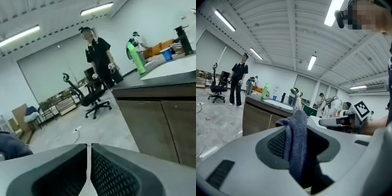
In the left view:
1. Tell me how far into the scene the person located at (97, 58) sits, measured from the camera. Reply in plain English.
The scene depth at the person located at (97, 58) is 2.28 m.
2. In this image, which is closer: the green bottle located at (137, 56) or the spot at pixel (120, 136)? Reply in plain English.
Measured from the camera, the closer of the green bottle located at (137, 56) and the spot at pixel (120, 136) is the green bottle located at (137, 56).
3. How far does the cloth located at (6, 146) lie from the point of view of this shot? Reply in plain English.
The distance between the lens and the cloth located at (6, 146) is 0.15 m.
4. How far away does the spot at pixel (105, 94) sit from the point where this was shot? Reply in plain English.
The camera is separated from the spot at pixel (105, 94) by 3.82 m.
5. Find the distance between the spot at pixel (76, 24) and the camera. Reply in plain English.
The distance from the camera to the spot at pixel (76, 24) comes out to 4.56 m.
6. Camera distance of the spot at pixel (99, 30)? Reply in plain English.
Measured from the camera, the spot at pixel (99, 30) is 4.53 m away.
